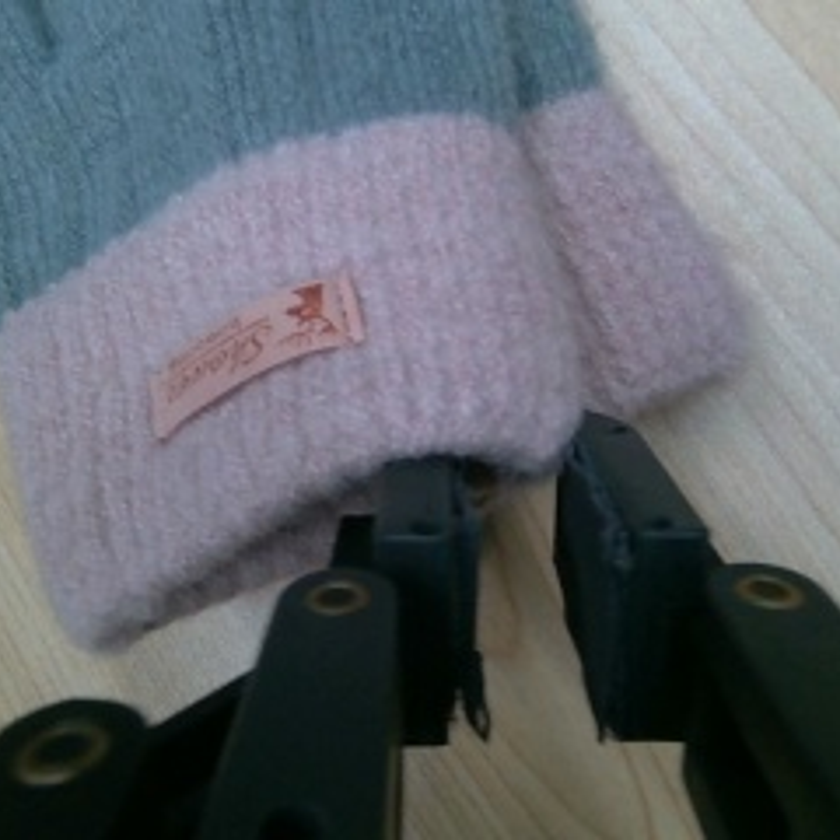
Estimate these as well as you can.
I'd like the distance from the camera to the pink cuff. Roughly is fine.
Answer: The depth is 86 millimetres.
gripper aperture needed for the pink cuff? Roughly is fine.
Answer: 73 millimetres or so.
